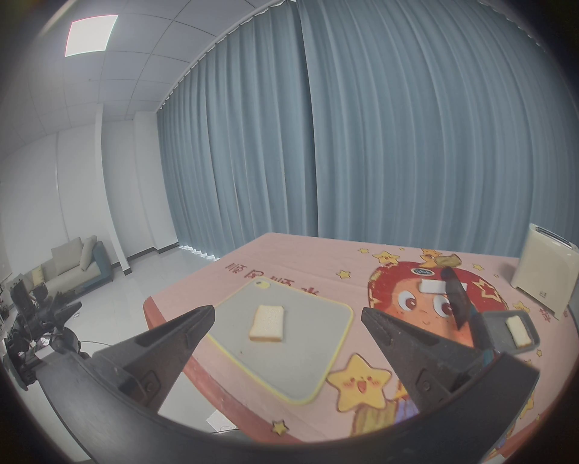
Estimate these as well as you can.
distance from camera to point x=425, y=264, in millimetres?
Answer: 355 mm.
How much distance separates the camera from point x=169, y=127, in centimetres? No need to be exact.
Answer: 189 cm.
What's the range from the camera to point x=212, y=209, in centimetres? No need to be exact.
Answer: 183 cm.
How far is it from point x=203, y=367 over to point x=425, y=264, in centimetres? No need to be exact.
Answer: 56 cm.
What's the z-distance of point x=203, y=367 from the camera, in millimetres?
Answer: 172 mm.
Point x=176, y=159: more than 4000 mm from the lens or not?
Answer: No.
